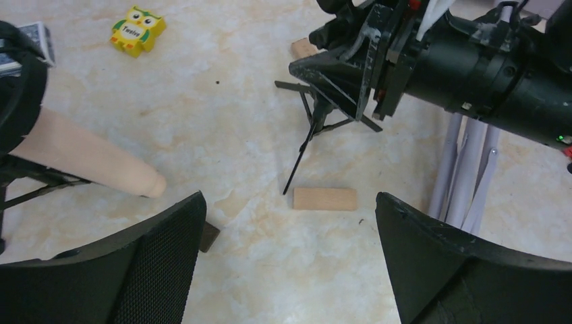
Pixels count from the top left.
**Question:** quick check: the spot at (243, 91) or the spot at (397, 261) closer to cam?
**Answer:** spot at (397, 261)

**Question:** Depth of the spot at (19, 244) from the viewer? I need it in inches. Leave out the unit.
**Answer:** 12.6

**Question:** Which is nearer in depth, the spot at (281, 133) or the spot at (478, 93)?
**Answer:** spot at (478, 93)

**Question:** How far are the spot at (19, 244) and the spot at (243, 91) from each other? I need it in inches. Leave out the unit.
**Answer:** 12.3

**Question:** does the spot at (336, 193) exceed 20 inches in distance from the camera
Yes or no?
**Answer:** no

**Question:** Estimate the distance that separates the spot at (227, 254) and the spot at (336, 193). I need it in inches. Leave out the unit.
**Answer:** 5.7

